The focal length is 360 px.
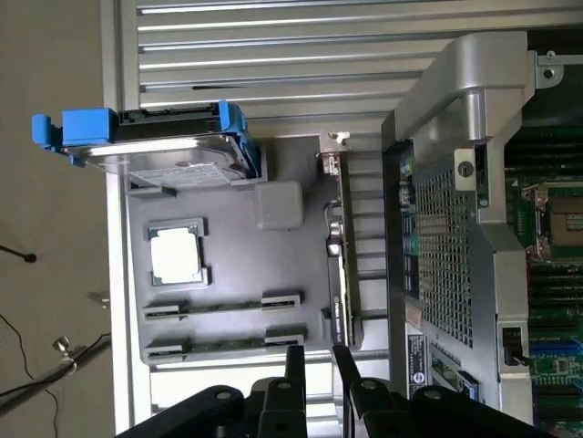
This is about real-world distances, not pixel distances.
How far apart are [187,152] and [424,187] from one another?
0.596 feet

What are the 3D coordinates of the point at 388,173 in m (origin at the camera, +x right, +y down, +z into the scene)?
(0.094, -0.047, 0.344)

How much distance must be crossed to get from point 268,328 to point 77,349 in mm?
388

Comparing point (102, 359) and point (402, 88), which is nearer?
point (402, 88)

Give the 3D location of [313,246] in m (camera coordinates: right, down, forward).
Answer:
(0.022, 0.023, 0.349)

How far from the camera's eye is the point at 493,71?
0.190m

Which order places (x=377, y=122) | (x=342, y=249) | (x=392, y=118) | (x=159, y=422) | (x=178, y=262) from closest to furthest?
1. (x=159, y=422)
2. (x=342, y=249)
3. (x=392, y=118)
4. (x=178, y=262)
5. (x=377, y=122)

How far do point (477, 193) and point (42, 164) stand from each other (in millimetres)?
1427

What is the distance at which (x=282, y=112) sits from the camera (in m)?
0.362

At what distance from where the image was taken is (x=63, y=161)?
1230 millimetres

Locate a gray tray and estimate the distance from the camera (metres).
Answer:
(229, 229), 0.349 metres

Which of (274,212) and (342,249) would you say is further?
(342,249)

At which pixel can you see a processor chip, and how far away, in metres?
[175,255], 0.335 metres

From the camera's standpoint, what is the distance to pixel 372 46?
1.191ft

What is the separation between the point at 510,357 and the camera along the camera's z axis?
0.185 meters

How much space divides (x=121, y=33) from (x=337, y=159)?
277 millimetres

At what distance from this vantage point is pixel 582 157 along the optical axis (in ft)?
1.108

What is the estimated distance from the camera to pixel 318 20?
364 millimetres

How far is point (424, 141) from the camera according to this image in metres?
0.282
